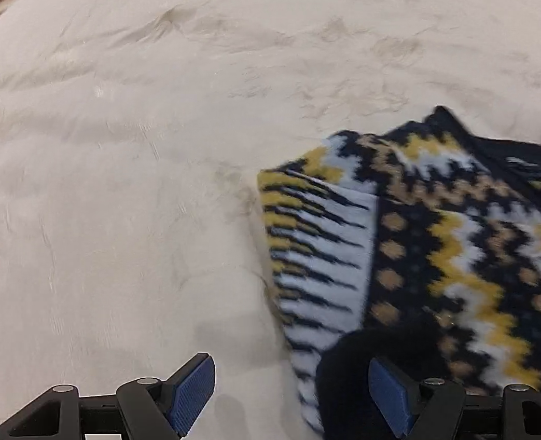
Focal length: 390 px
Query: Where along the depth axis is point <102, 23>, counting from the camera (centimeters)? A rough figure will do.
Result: 41 centimeters or so.
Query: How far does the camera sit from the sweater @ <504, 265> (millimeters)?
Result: The depth is 188 millimeters.
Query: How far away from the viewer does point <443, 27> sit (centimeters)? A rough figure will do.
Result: That's 38 centimeters.
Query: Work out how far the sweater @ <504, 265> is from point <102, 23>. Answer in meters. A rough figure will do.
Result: Around 0.49 meters.
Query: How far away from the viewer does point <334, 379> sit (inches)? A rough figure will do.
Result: The camera is 6 inches from point <334, 379>.
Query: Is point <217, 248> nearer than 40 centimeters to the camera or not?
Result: yes
